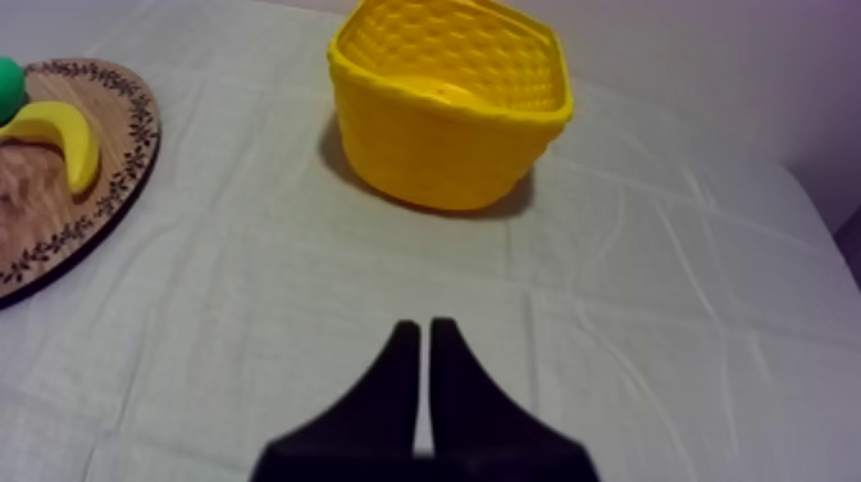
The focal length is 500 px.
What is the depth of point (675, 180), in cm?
51.6
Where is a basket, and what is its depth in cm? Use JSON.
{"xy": [449, 104], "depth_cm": 29.8}
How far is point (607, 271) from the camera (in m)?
0.386
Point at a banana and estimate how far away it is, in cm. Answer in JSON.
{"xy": [57, 135], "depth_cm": 29.3}
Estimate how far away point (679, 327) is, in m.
0.365
